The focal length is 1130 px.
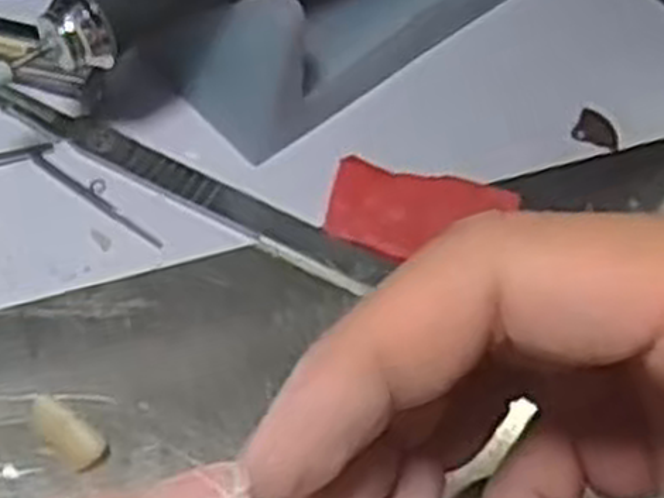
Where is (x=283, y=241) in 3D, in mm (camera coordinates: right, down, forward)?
(-11, -2, 260)

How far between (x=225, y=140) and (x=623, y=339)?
0.137 meters

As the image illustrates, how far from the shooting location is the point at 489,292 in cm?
16.2

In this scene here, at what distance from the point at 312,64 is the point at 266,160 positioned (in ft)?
0.094

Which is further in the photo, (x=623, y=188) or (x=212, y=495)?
(x=623, y=188)

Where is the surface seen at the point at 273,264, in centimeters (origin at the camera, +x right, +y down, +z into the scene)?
(-1.3, 0.3, 25.8)

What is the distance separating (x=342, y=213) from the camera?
0.870ft

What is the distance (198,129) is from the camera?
27.4 centimetres

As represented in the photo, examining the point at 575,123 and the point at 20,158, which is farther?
the point at 575,123

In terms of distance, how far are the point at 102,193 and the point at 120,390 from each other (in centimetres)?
4.9

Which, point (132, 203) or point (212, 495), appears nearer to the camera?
point (212, 495)

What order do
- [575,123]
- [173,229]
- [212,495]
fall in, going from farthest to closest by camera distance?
[575,123], [173,229], [212,495]

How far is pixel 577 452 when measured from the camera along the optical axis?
0.711ft

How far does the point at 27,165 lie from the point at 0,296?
0.035m

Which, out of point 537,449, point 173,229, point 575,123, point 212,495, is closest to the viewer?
point 212,495

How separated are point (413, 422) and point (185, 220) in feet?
0.292

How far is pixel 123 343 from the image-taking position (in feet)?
0.798

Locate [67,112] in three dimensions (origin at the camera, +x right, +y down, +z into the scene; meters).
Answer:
(-0.064, -0.033, 0.269)

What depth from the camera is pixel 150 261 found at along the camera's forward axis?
255 mm

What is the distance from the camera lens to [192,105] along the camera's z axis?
277mm

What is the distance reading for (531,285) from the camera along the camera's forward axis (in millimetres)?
160

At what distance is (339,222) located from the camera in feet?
0.866

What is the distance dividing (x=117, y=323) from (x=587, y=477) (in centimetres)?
10.0
